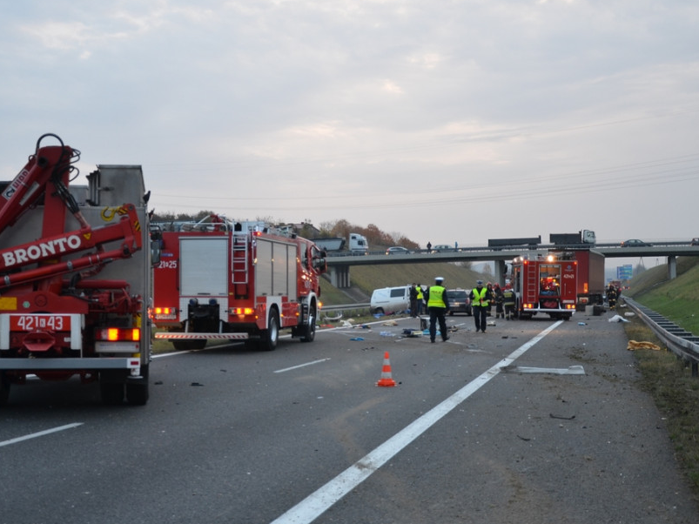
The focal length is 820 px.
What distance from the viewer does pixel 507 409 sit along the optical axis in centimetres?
1089

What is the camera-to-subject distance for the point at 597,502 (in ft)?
20.6

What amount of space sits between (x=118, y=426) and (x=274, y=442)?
2.04m

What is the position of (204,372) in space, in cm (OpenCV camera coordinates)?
(-270, 207, 1525)

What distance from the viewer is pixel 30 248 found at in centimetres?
1003

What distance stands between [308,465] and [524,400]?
203 inches

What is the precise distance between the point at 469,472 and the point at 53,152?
6.48 meters

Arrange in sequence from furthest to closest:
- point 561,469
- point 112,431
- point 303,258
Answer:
point 303,258 → point 112,431 → point 561,469

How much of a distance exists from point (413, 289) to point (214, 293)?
2292 centimetres

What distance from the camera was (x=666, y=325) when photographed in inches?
817

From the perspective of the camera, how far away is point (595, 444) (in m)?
8.58

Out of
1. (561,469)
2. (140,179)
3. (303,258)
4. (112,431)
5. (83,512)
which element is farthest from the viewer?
(303,258)

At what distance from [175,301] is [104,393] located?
8773mm

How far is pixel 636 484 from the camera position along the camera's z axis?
6.86 metres

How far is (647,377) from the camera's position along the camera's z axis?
14.6 meters

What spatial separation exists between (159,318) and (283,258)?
3.90 metres

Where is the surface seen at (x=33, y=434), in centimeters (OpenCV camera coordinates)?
(-340, 186, 874)

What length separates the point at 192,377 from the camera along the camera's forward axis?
47.7 feet

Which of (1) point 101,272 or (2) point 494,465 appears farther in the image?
(1) point 101,272

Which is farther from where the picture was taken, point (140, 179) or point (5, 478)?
point (140, 179)

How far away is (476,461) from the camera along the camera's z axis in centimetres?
769

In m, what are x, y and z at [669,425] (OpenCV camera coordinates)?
(3.71, 1.89, 9.56)

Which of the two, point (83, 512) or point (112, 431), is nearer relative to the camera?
point (83, 512)
